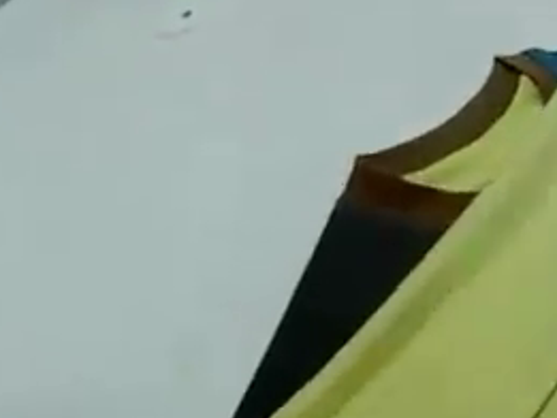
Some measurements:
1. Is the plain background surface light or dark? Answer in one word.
Light
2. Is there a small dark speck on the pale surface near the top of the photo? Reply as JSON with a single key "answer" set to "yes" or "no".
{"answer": "yes"}
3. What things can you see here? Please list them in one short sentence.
A yellow-green item with a brown curved edge and a black section, and a bit of blue, on a pale surface.
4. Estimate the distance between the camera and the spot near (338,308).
0.151 metres
